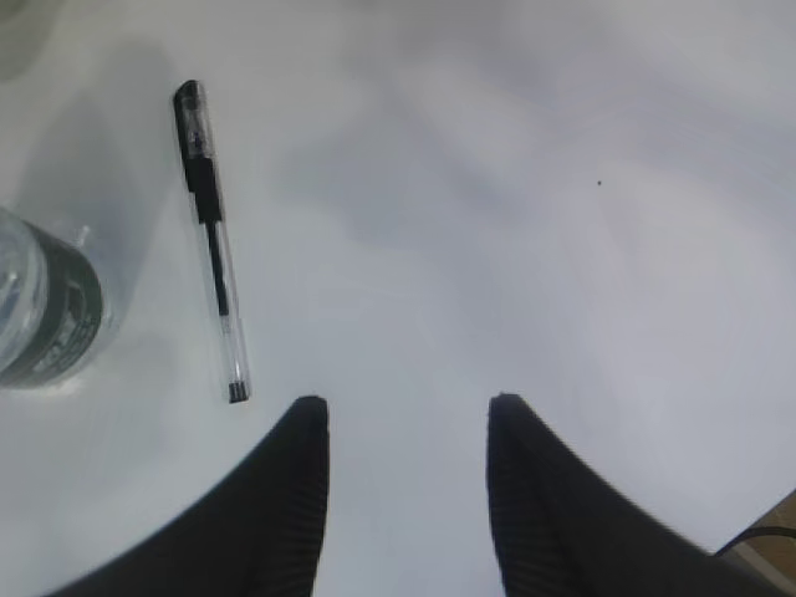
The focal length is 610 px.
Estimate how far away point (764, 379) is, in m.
0.322
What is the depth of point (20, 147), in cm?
27.8
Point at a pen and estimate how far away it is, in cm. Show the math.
Position in the image: (194, 137)
Opposite edges: (185, 82), (237, 402)
Size in the image = √((237 - 185)² + (402 - 82)²) = 324 px
Real size ≈ 15.1 cm
Distance from the camera = focal length · real size / size in the image = 610 · 15.1 / 324 = 28.4 cm
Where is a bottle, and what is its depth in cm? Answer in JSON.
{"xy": [54, 305], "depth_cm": 20.2}
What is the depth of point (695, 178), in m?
0.333
